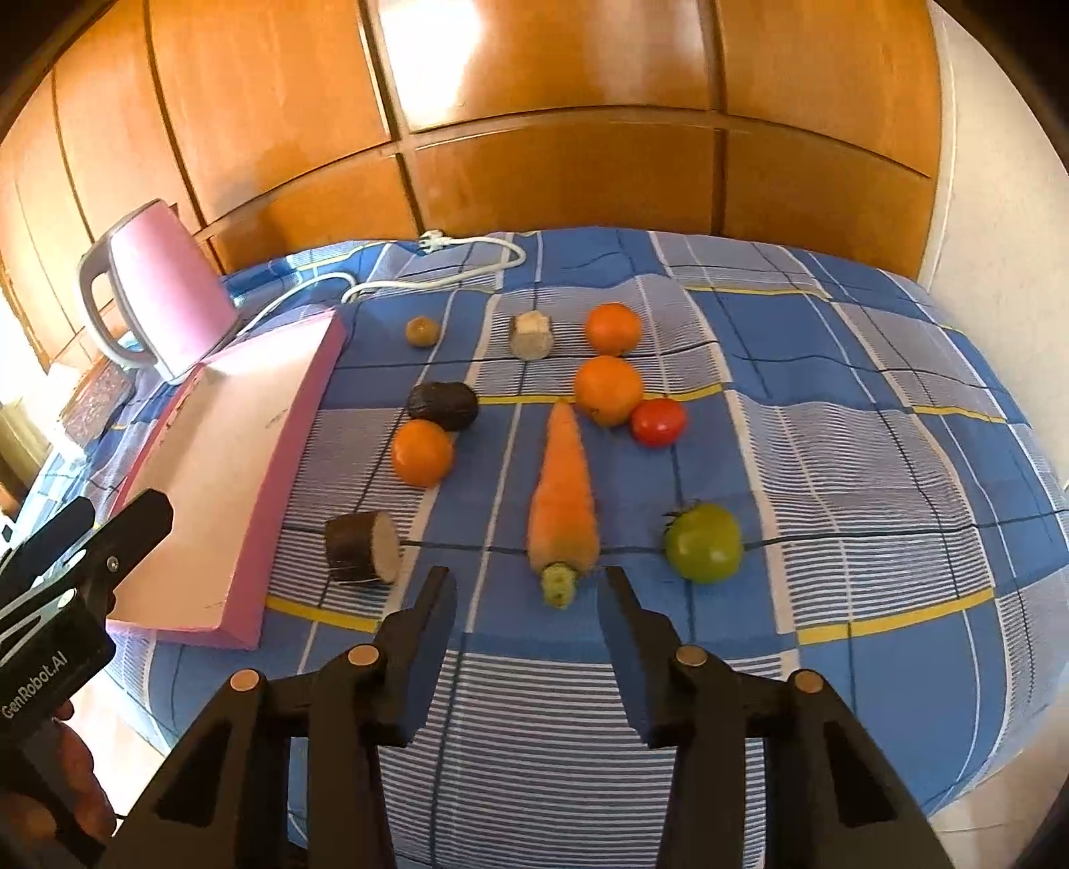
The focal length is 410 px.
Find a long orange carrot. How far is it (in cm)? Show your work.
Location: (562, 526)
Endpoints: (531, 504), (593, 504)
Span in pixels = 593 - 531 = 62 px
Real span ≈ 2.7 cm
Depth = focal length × real span / span in pixels = 410 × 2.7 / 62 = 17.9 cm
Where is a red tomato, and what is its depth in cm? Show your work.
Location: (659, 420)
Endpoints: (655, 398), (663, 446)
Span in pixels = √((663 - 655)² + (446 - 398)²) = 49 px
Real span ≈ 2.6 cm
Depth = focal length × real span / span in pixels = 410 × 2.6 / 49 = 21.8 cm
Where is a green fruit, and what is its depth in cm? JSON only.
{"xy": [703, 541], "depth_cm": 14.9}
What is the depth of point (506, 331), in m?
0.31
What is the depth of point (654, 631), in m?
0.08
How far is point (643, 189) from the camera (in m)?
0.40
